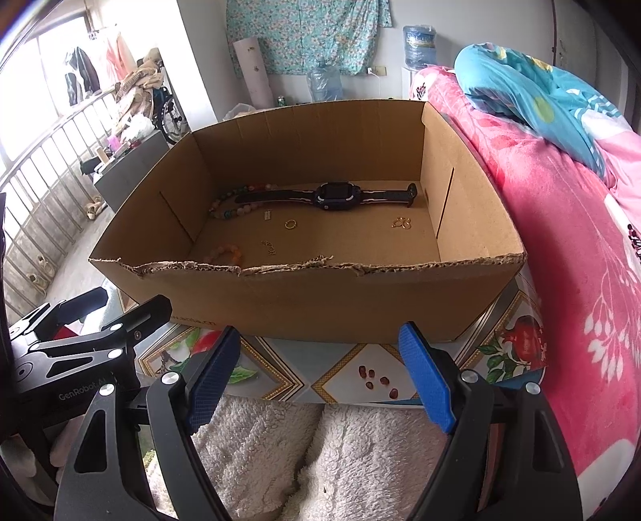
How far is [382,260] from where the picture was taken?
233 mm

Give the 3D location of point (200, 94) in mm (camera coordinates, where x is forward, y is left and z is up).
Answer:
(1355, 867, 1265)

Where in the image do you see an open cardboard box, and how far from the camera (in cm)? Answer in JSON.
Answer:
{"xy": [320, 305], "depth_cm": 13.2}

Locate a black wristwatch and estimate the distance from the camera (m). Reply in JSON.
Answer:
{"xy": [333, 194], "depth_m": 0.279}

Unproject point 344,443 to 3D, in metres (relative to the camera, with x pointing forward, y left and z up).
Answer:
(0.167, -0.023, -0.149)

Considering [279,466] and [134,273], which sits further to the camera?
[279,466]

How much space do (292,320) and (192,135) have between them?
0.280 meters

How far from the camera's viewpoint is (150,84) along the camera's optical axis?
4.024ft

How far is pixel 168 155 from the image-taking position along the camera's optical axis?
23.1 cm

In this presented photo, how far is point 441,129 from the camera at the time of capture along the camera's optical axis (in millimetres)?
178

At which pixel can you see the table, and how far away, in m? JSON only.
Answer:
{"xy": [340, 368], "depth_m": 0.180}

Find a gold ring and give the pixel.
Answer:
(291, 224)

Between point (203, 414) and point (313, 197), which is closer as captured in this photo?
point (203, 414)

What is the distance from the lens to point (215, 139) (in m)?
0.276

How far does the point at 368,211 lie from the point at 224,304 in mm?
192

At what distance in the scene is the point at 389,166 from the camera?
0.284m

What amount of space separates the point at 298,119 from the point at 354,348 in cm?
24.9

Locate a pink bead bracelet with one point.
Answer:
[226, 255]

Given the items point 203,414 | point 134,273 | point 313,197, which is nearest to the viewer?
point 203,414

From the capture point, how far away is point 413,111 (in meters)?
0.220

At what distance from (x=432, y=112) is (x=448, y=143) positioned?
0.054 m

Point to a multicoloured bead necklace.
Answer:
[231,203]

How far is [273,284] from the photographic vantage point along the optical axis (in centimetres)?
11.7
